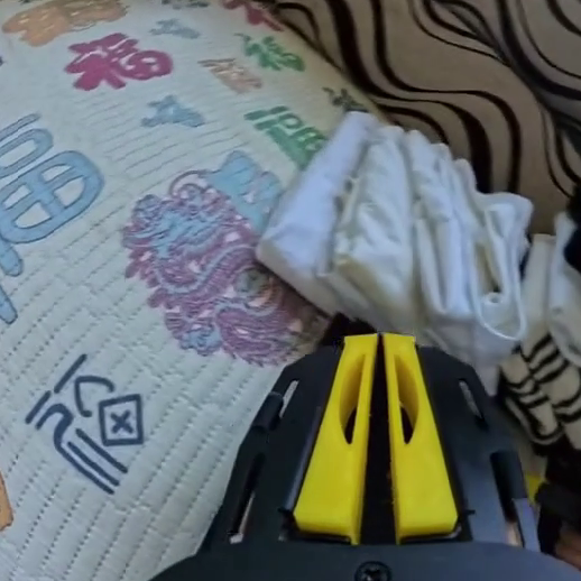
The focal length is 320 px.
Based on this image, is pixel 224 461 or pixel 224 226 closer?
pixel 224 461

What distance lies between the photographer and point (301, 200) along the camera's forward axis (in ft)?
0.928

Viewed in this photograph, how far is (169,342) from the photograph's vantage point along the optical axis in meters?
0.219

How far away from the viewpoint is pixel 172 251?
249 millimetres

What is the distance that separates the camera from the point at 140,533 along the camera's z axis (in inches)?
6.01

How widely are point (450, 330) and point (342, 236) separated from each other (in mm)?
114

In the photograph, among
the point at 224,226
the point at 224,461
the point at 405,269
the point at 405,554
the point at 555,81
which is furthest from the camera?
the point at 555,81

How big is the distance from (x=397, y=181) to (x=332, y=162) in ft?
0.248

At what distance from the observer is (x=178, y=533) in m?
0.161

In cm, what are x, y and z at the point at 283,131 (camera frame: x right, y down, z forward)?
(-1.8, -20.2, 38.6)

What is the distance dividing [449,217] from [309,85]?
0.377 metres

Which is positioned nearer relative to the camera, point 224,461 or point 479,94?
point 224,461

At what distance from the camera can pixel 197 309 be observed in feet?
0.781

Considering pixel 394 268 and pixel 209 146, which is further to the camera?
pixel 209 146

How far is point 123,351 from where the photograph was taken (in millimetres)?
203

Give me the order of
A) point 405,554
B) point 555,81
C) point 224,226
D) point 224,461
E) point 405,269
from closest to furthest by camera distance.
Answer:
point 405,554 → point 224,461 → point 405,269 → point 224,226 → point 555,81

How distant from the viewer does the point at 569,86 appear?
1.192 ft

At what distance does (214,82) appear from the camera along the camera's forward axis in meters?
0.376

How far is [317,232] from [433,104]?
442 mm

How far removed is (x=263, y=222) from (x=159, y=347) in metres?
0.147

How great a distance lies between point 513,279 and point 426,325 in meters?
0.085

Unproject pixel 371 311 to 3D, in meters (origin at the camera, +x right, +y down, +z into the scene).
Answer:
(0.066, 0.016, 0.252)

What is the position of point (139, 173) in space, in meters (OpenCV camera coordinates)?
(-0.140, -0.105, 0.269)
